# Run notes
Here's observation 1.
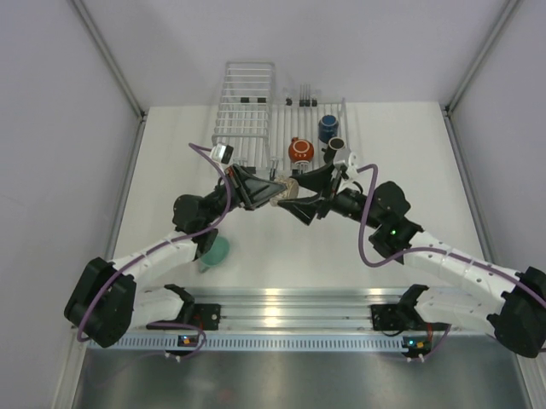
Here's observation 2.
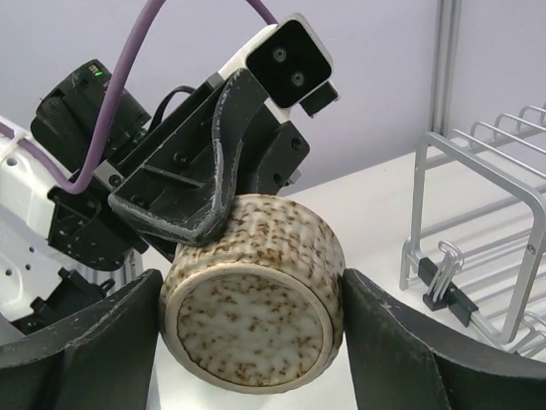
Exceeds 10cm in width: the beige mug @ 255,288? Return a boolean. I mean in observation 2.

false

